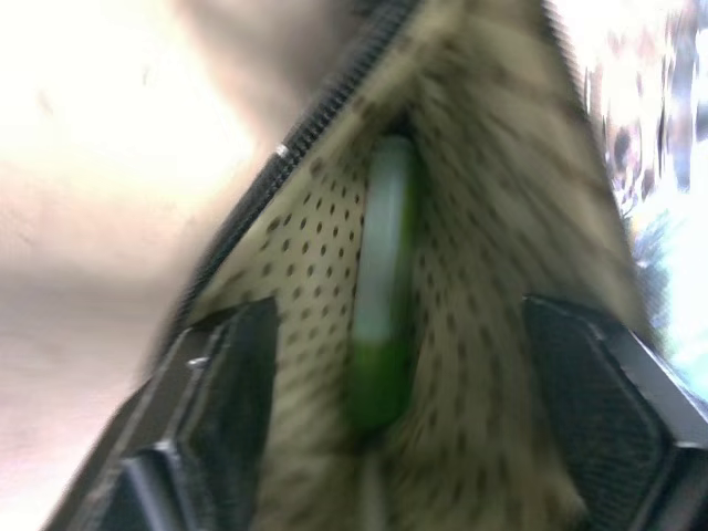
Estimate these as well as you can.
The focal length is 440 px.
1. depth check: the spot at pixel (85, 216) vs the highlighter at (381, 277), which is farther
highlighter at (381, 277)
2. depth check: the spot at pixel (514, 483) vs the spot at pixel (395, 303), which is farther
spot at pixel (395, 303)
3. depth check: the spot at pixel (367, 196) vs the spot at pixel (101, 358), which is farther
spot at pixel (367, 196)
